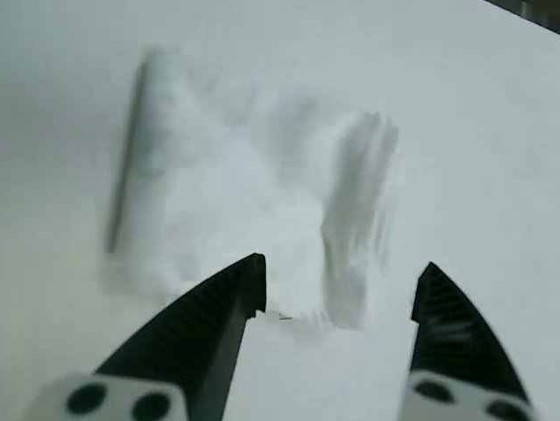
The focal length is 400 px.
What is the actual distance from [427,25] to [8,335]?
1.111ft

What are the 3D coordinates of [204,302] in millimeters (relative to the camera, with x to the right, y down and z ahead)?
(-20, 24, 106)

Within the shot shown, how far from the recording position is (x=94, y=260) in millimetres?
230

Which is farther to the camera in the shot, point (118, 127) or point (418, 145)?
point (418, 145)

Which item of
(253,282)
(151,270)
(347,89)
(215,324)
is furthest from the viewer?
(347,89)

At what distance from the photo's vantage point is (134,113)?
0.23 metres

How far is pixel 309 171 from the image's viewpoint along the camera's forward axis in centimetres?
26.3

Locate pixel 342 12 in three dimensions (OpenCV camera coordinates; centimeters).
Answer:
(4.3, -13.8, 27.8)

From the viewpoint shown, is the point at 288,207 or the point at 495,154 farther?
the point at 495,154

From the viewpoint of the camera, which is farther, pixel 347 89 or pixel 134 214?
pixel 347 89

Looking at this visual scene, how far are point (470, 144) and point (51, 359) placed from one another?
12.25 inches

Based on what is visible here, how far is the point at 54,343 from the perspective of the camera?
223mm

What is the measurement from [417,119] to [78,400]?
276mm

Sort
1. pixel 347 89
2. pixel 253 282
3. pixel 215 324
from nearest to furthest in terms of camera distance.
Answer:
pixel 215 324, pixel 253 282, pixel 347 89

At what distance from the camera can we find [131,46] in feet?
0.79

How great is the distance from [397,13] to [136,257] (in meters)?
0.25

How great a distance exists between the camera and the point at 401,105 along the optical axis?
0.941ft

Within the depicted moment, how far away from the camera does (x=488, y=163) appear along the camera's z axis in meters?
0.30

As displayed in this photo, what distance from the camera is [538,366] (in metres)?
0.31

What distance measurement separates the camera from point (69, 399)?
7.2 cm

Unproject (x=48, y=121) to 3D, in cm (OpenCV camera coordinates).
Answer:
(-13.0, -5.0, 22.7)

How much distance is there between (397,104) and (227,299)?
0.743 feet

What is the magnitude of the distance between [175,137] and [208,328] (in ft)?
0.51
